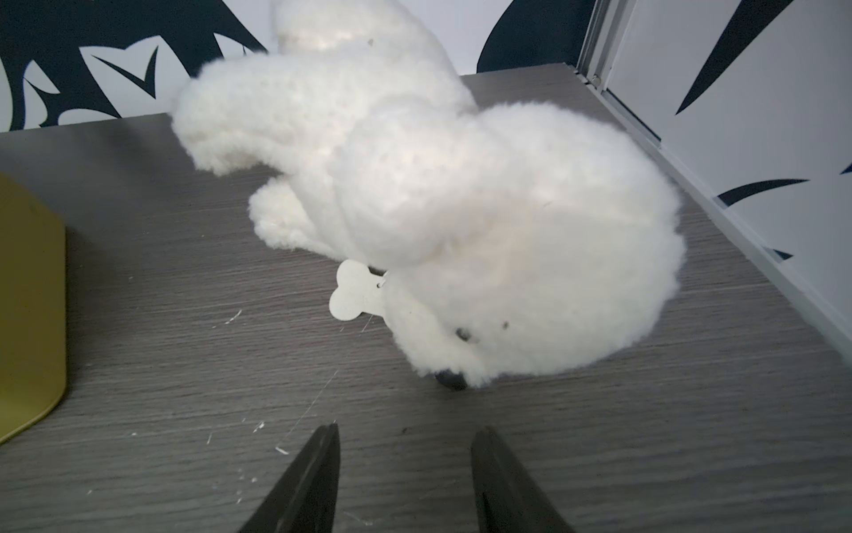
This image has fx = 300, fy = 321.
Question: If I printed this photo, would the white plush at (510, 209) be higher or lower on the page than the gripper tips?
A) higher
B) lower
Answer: A

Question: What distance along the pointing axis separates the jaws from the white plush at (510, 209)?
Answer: 0.018 metres

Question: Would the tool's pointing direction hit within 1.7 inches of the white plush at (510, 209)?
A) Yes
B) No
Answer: B

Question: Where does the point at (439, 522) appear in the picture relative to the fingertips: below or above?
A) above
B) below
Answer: B

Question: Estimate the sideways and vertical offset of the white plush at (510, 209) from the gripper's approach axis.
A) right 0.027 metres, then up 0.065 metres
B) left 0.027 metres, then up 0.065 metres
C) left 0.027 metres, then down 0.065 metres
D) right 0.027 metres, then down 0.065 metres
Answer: A

